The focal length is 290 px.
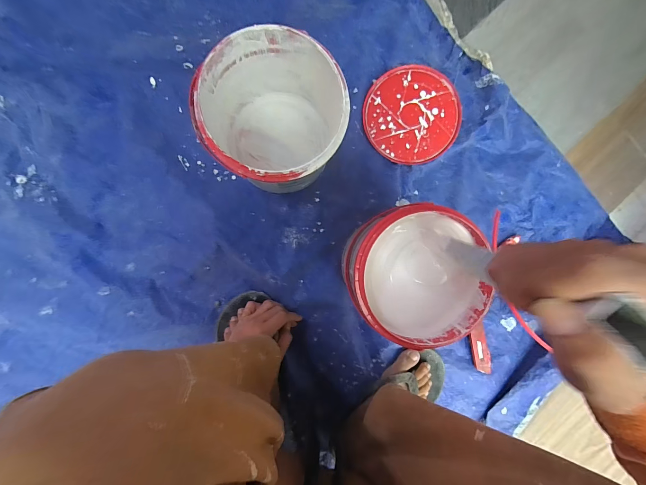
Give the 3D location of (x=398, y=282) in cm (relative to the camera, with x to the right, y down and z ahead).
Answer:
(11.1, 5.9, 42.8)

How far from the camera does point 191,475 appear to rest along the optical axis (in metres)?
0.114

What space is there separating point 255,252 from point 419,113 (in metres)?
0.394

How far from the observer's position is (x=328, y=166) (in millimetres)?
531

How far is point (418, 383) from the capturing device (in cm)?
53.6

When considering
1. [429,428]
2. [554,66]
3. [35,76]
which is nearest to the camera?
[429,428]

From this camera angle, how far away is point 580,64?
577 millimetres

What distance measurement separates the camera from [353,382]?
53.6 centimetres

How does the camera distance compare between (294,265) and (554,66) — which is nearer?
(294,265)

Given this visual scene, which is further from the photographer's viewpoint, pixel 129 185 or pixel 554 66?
pixel 554 66

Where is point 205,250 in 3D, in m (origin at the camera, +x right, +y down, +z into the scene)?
(-0.205, 0.014, 0.504)

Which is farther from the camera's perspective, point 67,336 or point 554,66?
point 554,66

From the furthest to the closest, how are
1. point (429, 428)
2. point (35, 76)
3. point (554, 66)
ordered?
1. point (554, 66)
2. point (35, 76)
3. point (429, 428)

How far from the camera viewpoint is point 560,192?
56.0 centimetres

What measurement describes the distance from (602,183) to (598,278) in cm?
65.1

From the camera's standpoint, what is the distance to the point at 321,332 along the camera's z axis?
536 mm

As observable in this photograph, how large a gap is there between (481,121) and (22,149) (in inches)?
32.33

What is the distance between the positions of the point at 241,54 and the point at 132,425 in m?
0.424

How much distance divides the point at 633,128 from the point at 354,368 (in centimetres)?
74.8

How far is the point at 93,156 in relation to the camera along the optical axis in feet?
1.652

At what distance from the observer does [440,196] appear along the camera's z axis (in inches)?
21.98

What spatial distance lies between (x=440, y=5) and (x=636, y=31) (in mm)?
427

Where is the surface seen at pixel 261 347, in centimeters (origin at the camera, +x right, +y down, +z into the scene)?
(-7.7, 13.1, 36.2)
